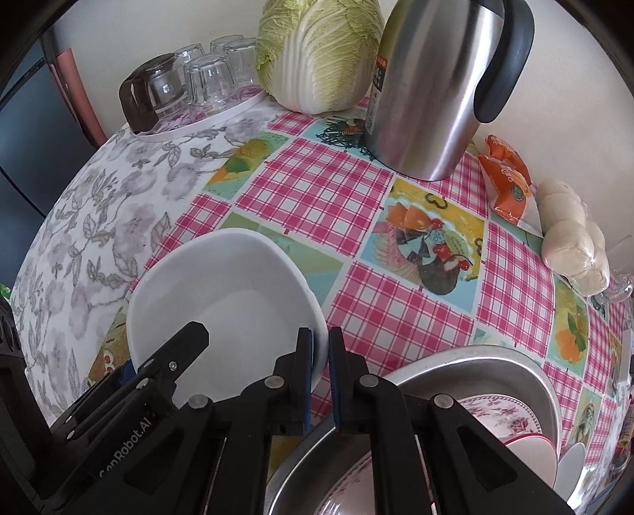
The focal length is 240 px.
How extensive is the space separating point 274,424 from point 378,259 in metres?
0.160

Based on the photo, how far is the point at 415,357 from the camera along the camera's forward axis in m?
0.169

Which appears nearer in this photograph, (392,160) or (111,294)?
(111,294)

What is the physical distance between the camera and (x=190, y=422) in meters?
0.056

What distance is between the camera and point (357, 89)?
0.231 m

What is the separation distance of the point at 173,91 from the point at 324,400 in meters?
0.473

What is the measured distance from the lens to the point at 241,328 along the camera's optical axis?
160mm

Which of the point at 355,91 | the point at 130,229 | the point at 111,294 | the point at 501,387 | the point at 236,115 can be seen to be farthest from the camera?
the point at 236,115

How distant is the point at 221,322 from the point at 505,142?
1.342 feet

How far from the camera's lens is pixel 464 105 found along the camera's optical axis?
152mm

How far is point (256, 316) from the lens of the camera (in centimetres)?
16.1

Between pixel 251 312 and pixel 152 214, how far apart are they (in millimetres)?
168

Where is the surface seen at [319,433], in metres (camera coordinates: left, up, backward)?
(-0.001, -0.075, -0.095)

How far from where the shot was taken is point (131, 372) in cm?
11.1

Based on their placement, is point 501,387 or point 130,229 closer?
point 501,387

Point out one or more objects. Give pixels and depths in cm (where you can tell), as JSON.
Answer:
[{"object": "metal basin", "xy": [495, 369], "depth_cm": 10.9}, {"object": "red-rimmed dish", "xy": [531, 448]}]

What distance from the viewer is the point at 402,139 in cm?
21.2

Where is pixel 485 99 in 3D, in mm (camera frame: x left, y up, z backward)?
(-116, 119, -103)
